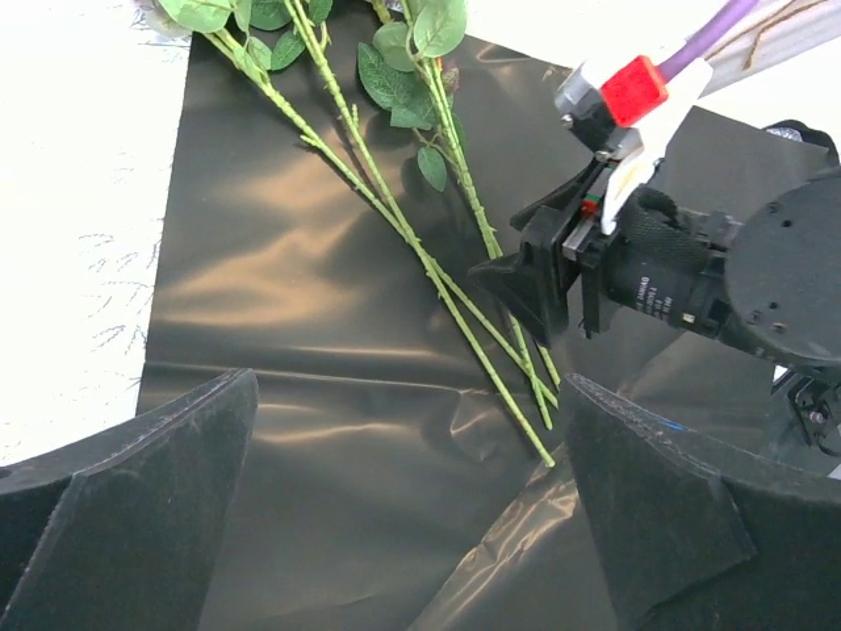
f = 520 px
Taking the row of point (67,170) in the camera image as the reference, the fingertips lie below it.
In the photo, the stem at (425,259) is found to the right of the gripper.
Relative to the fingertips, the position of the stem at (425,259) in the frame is higher.
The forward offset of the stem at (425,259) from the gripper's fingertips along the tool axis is 0.19 m.
